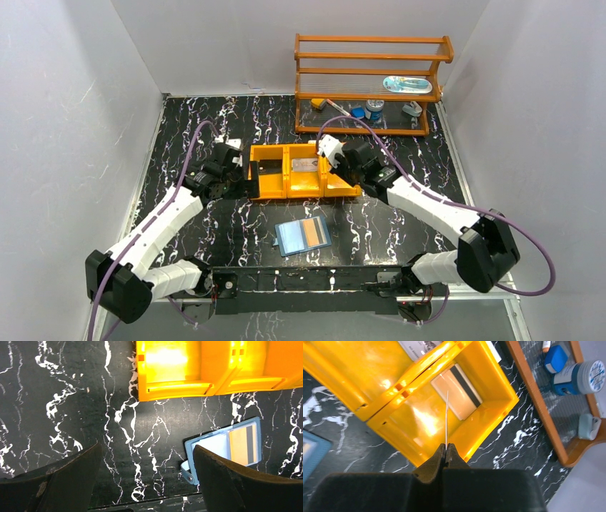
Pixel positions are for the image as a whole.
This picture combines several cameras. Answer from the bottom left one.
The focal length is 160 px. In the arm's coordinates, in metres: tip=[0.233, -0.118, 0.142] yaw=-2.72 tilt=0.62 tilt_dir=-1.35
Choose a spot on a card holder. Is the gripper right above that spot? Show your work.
Card holder: pixel (214, 446)
Going straight down, the gripper lands at: (136, 418)
Error right in the picture ≈ 0.146 m
Error up in the picture ≈ -0.055 m
Picture right, in the arm's axes = (cos(yaw), sin(yaw)) = (cos(-2.72), sin(-2.72)) = (-0.912, -0.409)
Picture up, in the arm's axes = (-sin(yaw), cos(yaw)) = (0.409, -0.912)
Move = error right · picture right + error up · picture up = 0.146 · (-0.912, -0.409) + (-0.055) · (0.409, -0.912) = (-0.156, -0.010) m
New position = tip + move = (0.233, -0.118) + (-0.156, -0.010) = (0.077, -0.128) m
Length of the move = √((-0.156)² + (-0.010)²) = 0.156 m
Lined up (within 0.02 m)? 0.156 ≥ 0.02, so no
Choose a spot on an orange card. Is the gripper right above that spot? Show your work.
Orange card: pixel (245, 446)
Going straight down, the gripper lands at: (136, 418)
Error right in the picture ≈ 0.215 m
Error up in the picture ≈ -0.059 m
Picture right, in the arm's axes = (cos(yaw), sin(yaw)) = (cos(-2.72), sin(-2.72)) = (-0.912, -0.409)
Picture up, in the arm's axes = (-sin(yaw), cos(yaw)) = (0.409, -0.912)
Move = error right · picture right + error up · picture up = 0.215 · (-0.912, -0.409) + (-0.059) · (0.409, -0.912) = (-0.220, -0.034) m
New position = tip + move = (0.233, -0.118) + (-0.220, -0.034) = (0.013, -0.152) m
Length of the move = √((-0.220)² + (-0.034)²) = 0.223 m
Lined up (within 0.02 m)? 0.223 ≥ 0.02, so no
